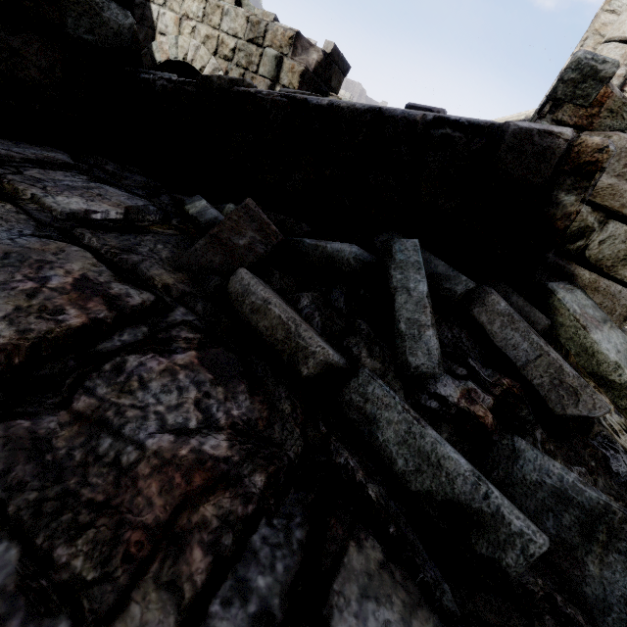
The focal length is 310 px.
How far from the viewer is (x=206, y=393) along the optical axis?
1.14m

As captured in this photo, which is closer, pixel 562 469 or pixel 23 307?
pixel 562 469

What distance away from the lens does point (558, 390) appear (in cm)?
129

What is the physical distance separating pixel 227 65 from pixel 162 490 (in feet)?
29.9

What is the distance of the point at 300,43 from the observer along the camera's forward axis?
6.64 meters

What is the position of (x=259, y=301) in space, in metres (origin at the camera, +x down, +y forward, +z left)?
(-0.06, 1.43, 0.25)

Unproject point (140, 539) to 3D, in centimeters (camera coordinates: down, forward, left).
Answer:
(51, 71, 39)

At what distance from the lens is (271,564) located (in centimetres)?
77

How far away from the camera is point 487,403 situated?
4.20 feet

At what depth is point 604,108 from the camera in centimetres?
212

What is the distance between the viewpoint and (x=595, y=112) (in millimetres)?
2145

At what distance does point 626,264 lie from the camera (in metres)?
1.91

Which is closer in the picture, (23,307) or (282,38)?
(23,307)

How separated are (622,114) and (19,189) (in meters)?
3.91

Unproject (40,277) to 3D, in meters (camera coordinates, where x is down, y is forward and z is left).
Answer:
(-0.15, 1.32, 1.15)

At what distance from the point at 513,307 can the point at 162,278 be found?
6.21ft

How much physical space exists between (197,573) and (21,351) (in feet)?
2.84

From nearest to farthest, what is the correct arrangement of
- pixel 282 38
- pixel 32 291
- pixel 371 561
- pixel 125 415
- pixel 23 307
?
pixel 371 561, pixel 125 415, pixel 23 307, pixel 32 291, pixel 282 38

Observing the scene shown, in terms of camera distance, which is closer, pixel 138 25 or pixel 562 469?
pixel 562 469

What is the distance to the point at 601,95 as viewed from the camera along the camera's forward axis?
2.11 metres

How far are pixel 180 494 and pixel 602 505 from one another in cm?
125

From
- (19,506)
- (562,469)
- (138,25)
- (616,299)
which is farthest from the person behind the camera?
(138,25)

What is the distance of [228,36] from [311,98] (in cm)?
722
